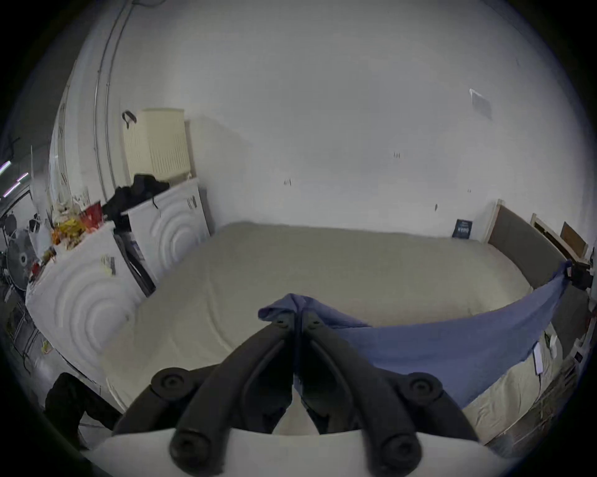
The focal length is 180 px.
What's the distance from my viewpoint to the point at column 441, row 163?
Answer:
Approximately 78.4 cm.
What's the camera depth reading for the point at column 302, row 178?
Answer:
Approximately 101.7 cm.
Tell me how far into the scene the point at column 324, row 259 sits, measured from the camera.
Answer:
Approximately 79.5 cm.
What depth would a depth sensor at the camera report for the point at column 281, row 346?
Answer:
Approximately 7.5 cm.
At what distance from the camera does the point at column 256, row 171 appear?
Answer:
Approximately 104.3 cm.
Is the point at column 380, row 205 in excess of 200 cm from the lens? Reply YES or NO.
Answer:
NO.
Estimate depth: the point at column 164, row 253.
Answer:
Approximately 76.9 cm.
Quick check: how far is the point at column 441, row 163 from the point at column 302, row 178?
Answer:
Approximately 89.3 cm.
